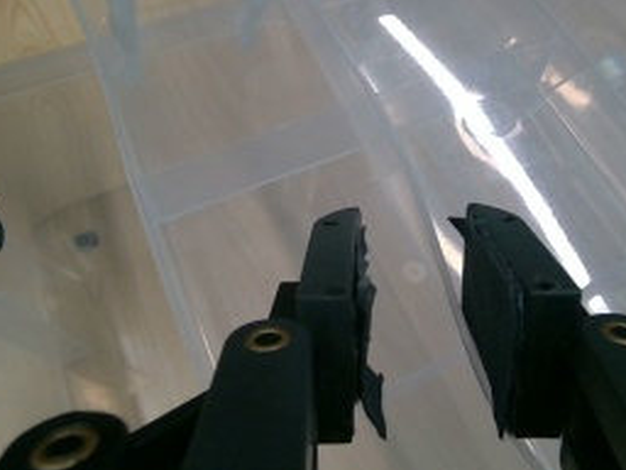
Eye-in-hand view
So how far away from us is the surface at (x=213, y=52) in this picture?
A) 37.8 centimetres
B) 61.7 centimetres
Answer:
A
What's the range from the camera to the surface at (x=453, y=454)?
A) 26.7 centimetres
B) 38.1 centimetres
C) 18.7 centimetres
Answer:
A
please estimate depth for the surface at (x=324, y=270)
A) 8.2 centimetres
B) 4.2 centimetres
Answer:
A
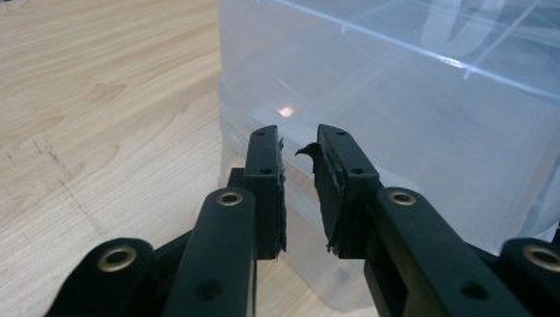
So how far away from us is the surface at (x=20, y=157) in this picture?
A) 44.4 centimetres
B) 8.8 centimetres
C) 15.1 centimetres
D) 25.9 centimetres
Answer:
D
What's the range from the camera to the surface at (x=278, y=281)?
A) 25.5 centimetres
B) 11.7 centimetres
Answer:
A
please estimate depth for the surface at (x=24, y=223)
A) 33.2 centimetres
B) 23.4 centimetres
Answer:
B
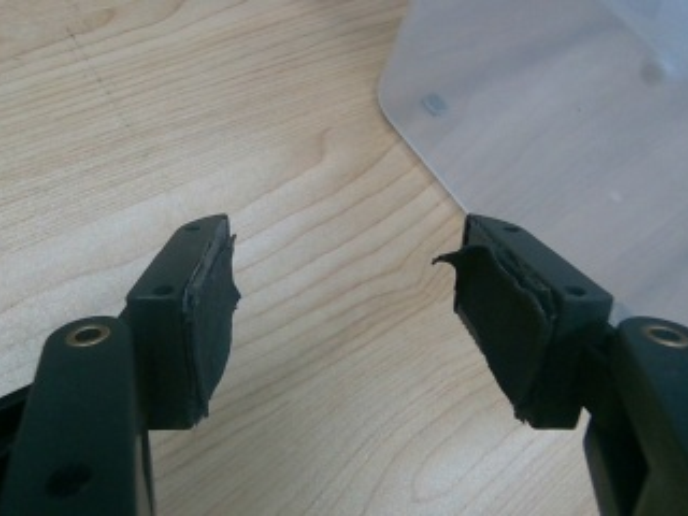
So how far away from us is the surface at (x=342, y=261) in this picture?
A) 17.3 centimetres
B) 5.2 centimetres
C) 2.8 centimetres
D) 9.5 centimetres
Answer:
A
What's the range from the camera to the surface at (x=618, y=446)?
A) 13.4 centimetres
B) 7.1 centimetres
Answer:
B
please estimate depth for the surface at (x=357, y=476)
A) 53.4 centimetres
B) 27.5 centimetres
C) 14.2 centimetres
D) 103.5 centimetres
Answer:
C
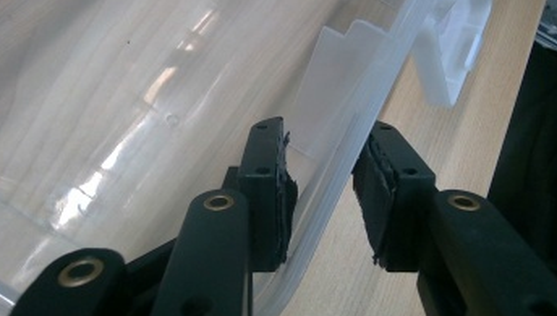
So how far away from us is the surface at (x=352, y=295) in this picture?
A) 54.5 centimetres
B) 16.9 centimetres
C) 30.3 centimetres
Answer:
B
What's the range from the camera to the surface at (x=457, y=172)?
A) 31.3 centimetres
B) 50.1 centimetres
C) 19.6 centimetres
D) 80.2 centimetres
Answer:
C
please estimate depth for the surface at (x=196, y=109)
A) 18.7 centimetres
B) 9.2 centimetres
C) 76.7 centimetres
D) 37.9 centimetres
Answer:
A
